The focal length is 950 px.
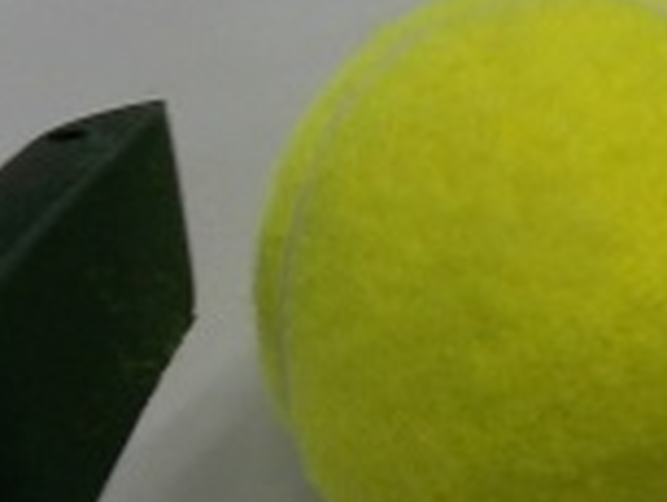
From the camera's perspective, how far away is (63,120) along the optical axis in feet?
0.478

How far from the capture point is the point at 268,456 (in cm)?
12.5

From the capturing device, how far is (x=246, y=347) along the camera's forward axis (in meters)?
0.130

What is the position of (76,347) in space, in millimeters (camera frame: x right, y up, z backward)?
(-20, -8, -81)

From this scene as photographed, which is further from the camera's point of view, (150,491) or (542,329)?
(150,491)

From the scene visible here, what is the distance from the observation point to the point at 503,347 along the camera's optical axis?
0.224ft

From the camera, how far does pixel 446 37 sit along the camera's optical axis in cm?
7.9

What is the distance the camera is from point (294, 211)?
83 mm

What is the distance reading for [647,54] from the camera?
2.82 inches

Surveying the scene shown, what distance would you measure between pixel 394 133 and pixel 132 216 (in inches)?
1.08

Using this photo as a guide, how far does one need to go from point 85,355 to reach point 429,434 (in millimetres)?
29

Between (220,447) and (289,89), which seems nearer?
(220,447)

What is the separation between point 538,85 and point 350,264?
0.066 ft

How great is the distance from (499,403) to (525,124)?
21 millimetres

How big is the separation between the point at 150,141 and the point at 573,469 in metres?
0.050

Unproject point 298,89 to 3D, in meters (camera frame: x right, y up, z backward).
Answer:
(-0.005, 0.024, -0.146)

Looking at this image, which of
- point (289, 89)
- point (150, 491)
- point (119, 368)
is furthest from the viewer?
point (289, 89)

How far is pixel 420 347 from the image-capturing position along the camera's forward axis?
0.071 m

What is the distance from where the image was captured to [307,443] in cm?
8.5

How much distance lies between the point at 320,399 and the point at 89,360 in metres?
0.019

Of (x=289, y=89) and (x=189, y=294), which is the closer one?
(x=189, y=294)

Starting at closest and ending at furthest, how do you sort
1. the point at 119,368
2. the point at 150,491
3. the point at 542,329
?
the point at 542,329 < the point at 119,368 < the point at 150,491

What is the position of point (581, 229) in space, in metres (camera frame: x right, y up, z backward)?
(0.018, 0.002, -0.067)
